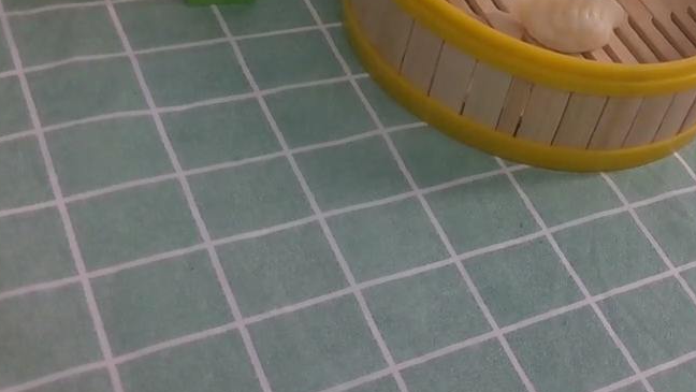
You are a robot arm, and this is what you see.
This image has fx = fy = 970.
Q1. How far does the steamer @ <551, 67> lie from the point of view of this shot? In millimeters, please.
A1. 419 mm

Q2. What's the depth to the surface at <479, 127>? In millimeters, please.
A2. 457 mm

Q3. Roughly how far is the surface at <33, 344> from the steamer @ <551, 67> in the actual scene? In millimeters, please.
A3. 234 mm

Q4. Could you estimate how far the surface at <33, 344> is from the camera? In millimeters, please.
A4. 374 mm

